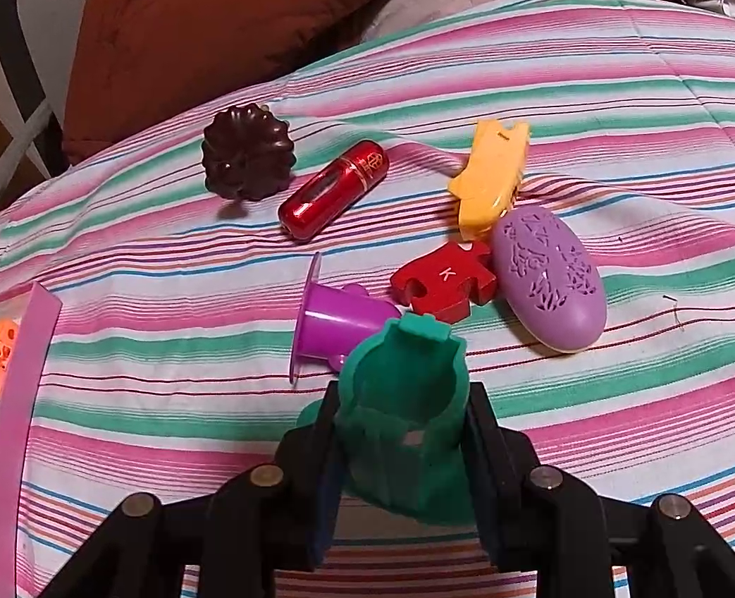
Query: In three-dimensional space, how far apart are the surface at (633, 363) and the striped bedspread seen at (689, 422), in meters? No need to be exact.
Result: They're about 0.04 m apart.
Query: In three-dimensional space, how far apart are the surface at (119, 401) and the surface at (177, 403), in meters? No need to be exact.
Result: They're about 0.04 m apart.
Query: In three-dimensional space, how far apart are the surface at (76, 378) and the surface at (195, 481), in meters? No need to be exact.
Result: They're about 0.12 m apart.
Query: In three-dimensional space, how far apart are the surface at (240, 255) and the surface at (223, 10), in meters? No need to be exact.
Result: They're about 0.33 m apart.
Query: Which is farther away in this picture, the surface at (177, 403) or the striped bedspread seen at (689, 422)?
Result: The surface at (177, 403), I'd say.
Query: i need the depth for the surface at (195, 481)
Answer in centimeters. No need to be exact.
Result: Estimated at 18 cm.
